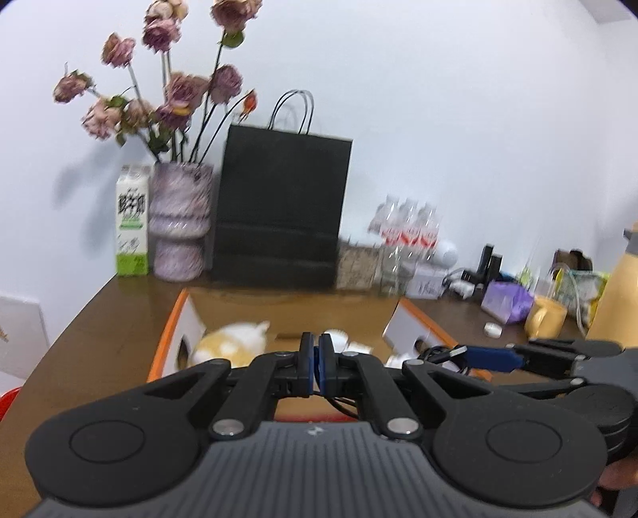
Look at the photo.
Taking min over x of the image's centre point and the yellow mug, which would be picked, the object or the centre?
=> the centre
If a spotlight crossed the photo starting at the left edge, would it light the yellow mug after or before lighting the centre?
=> after
